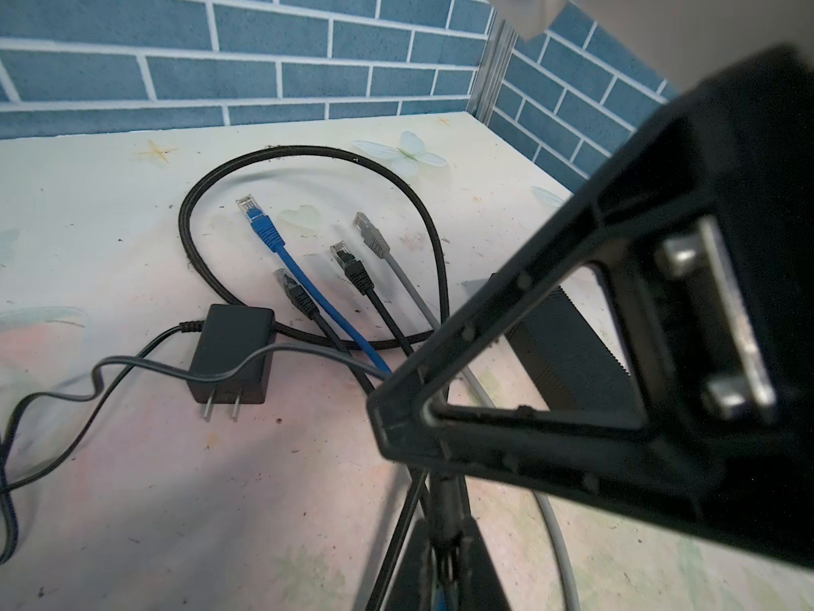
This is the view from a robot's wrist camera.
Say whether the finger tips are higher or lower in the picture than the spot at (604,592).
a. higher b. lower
a
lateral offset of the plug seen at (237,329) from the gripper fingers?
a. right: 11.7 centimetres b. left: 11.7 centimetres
b
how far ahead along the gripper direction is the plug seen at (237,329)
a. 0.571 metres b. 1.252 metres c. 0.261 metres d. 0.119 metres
d
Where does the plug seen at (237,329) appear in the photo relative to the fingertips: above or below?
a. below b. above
b
